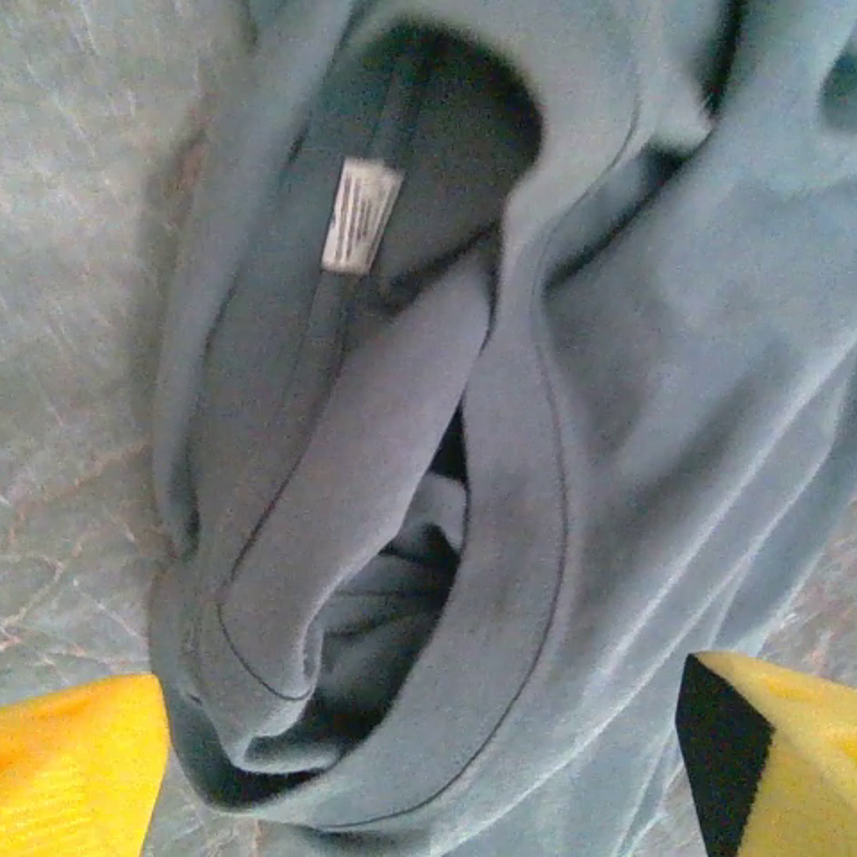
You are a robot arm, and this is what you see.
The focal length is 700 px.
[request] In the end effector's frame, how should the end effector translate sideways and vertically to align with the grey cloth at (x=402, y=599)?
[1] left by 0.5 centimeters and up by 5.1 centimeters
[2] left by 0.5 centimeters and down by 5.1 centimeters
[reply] [2] left by 0.5 centimeters and down by 5.1 centimeters
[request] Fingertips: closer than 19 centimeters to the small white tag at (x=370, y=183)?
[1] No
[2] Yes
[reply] [2] Yes
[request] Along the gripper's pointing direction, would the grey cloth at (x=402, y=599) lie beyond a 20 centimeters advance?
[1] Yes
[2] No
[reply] [2] No
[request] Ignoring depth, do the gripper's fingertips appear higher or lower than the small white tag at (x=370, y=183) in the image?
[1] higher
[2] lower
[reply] [2] lower
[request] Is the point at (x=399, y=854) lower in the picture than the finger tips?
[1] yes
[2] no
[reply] [1] yes
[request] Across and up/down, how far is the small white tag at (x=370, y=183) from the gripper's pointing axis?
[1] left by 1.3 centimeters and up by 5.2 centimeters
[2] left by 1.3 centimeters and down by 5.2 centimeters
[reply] [1] left by 1.3 centimeters and up by 5.2 centimeters
